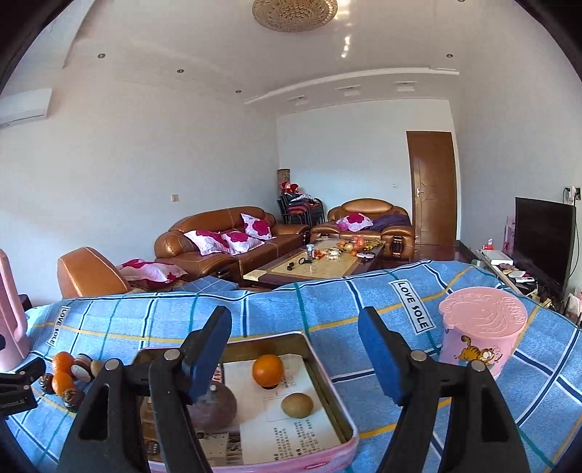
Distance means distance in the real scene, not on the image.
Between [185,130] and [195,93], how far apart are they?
0.670m

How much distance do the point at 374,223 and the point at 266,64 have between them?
2854 millimetres

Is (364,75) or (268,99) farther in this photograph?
(268,99)

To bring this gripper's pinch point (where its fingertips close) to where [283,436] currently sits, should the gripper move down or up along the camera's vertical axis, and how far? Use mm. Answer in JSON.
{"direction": "down", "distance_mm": 124}

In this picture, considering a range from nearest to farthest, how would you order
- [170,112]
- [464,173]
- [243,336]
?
[243,336], [170,112], [464,173]

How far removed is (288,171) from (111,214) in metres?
3.467

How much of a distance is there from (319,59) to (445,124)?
8.395 ft

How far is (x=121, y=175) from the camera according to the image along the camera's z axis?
1.747 metres

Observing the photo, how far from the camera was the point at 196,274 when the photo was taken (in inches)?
68.41

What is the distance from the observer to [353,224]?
10.555 ft

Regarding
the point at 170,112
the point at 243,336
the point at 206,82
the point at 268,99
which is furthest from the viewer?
the point at 268,99

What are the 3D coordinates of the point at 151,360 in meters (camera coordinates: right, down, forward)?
(-0.171, 0.131, 0.204)

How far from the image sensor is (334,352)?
0.246 metres

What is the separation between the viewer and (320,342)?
259 mm

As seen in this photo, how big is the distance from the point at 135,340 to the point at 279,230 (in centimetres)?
318.2

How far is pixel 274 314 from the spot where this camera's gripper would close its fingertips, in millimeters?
172

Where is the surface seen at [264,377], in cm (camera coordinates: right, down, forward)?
(-2.9, 12.8, 19.8)

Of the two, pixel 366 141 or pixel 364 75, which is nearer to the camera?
pixel 364 75

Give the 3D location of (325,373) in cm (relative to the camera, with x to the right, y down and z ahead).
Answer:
(2.7, 10.5, 17.0)

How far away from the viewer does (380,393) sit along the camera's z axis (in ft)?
0.593

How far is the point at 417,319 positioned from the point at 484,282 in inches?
5.29

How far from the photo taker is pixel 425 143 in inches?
126.79

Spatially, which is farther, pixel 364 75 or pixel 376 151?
pixel 376 151

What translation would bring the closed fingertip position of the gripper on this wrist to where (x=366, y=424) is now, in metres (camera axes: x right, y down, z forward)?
(0.064, 0.120, 0.018)

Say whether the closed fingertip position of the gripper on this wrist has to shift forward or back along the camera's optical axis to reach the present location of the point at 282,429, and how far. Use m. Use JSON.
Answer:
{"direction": "forward", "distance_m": 0.023}

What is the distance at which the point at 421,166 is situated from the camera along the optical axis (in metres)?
3.366

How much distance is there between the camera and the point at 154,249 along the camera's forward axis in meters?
2.208
